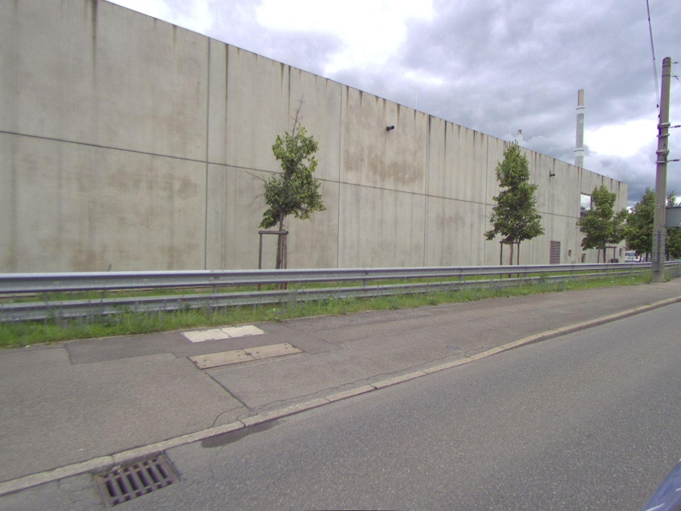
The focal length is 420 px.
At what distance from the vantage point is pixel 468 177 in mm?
21548

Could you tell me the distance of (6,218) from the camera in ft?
32.9

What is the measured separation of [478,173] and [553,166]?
8944 millimetres

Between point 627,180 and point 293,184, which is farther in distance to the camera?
point 627,180

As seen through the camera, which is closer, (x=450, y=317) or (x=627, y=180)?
(x=450, y=317)

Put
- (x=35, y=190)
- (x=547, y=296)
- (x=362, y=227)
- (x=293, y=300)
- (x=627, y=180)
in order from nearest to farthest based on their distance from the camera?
(x=293, y=300)
(x=35, y=190)
(x=547, y=296)
(x=362, y=227)
(x=627, y=180)

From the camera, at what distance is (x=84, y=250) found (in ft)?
36.2

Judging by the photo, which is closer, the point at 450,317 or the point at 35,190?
the point at 450,317

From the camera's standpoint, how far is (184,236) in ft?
41.4

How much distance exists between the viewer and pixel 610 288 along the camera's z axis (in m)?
16.1

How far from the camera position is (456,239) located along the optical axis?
21105 mm

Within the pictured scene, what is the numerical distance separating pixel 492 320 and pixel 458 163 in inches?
543

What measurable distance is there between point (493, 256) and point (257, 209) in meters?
14.6

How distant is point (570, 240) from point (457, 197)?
45.1 ft

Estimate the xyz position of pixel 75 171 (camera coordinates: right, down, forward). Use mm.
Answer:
(-6651, -2031, 10823)

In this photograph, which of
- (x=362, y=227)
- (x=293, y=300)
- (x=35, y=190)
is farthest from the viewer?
(x=362, y=227)

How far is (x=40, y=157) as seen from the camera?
10390mm

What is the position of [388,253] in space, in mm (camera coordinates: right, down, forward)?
(2049, -93, 18010)

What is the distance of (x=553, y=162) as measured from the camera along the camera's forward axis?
2765 cm

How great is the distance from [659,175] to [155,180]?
23.3m

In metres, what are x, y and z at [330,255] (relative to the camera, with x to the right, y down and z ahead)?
(-0.37, -0.01, 16.09)

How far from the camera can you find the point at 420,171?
1919 cm

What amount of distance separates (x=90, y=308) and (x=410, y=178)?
14314 millimetres
